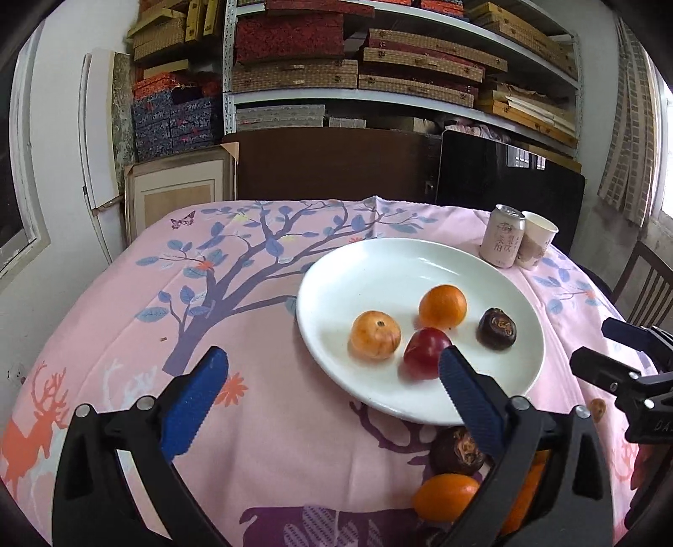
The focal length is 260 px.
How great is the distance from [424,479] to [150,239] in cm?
51.7

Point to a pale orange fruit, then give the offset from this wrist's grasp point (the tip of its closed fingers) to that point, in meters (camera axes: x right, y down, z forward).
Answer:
(375, 335), offset (0.034, 0.010, 0.066)

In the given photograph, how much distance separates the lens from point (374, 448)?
0.492ft

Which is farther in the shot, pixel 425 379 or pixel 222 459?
pixel 425 379

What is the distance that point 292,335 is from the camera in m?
0.235

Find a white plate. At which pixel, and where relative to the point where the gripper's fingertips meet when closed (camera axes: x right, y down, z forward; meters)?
(400, 269), offset (0.084, -0.044, 0.186)

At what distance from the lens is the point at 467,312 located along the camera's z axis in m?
0.261

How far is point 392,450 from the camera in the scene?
0.148 metres

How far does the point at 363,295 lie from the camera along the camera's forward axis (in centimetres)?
27.9

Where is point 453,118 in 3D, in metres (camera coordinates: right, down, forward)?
(0.564, -0.741, 0.951)

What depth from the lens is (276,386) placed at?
0.190 m

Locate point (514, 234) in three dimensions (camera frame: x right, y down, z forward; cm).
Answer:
(27.3, -6.4, 31.7)

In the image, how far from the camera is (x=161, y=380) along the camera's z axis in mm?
179

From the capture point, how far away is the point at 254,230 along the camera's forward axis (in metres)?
0.413

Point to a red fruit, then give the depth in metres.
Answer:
(425, 351), 0.176 metres

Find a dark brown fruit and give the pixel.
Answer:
(496, 328)

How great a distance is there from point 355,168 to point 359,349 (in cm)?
96.4

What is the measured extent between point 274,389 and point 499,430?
16.9 cm

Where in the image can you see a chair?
(647, 287)

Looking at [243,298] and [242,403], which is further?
[243,298]

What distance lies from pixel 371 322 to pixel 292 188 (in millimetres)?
963

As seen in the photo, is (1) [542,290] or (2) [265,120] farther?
(2) [265,120]
